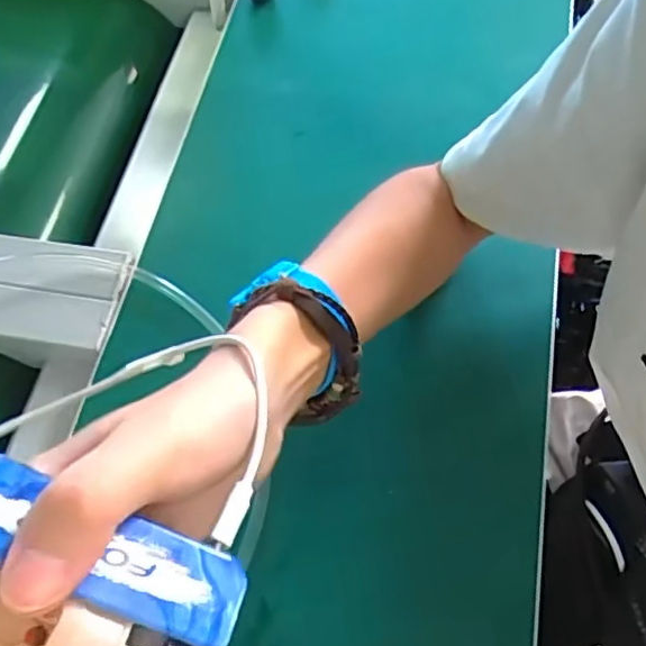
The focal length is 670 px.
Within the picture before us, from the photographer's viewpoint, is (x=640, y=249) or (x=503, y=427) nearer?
(x=640, y=249)

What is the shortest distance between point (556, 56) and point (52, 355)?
0.374 meters

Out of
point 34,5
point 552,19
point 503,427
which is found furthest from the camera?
point 552,19

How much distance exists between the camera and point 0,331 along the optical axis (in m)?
0.468

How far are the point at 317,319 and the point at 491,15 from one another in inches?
46.91

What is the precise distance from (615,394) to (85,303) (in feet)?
1.153

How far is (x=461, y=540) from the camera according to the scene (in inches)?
15.41

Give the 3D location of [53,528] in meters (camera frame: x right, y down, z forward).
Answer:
(-0.061, 0.046, 0.151)

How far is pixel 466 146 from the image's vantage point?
374 millimetres

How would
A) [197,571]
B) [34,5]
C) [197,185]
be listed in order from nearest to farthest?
[197,571]
[197,185]
[34,5]

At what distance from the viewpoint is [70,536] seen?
0.498 feet

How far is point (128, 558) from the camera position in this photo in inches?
6.57

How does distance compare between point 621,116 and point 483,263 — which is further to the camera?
point 483,263

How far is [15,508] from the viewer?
0.535 feet

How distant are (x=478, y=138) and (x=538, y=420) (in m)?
0.176

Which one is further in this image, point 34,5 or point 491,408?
point 34,5

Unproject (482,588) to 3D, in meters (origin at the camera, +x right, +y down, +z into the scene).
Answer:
(0.091, 0.151, 0.376)

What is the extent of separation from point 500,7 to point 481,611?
120.3cm

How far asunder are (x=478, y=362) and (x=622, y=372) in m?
0.101

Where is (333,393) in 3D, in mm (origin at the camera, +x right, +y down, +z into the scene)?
(5, 32, 298)

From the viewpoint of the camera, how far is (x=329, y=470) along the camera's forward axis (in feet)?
1.362

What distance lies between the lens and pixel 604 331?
0.363 meters

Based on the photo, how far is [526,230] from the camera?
1.197 ft
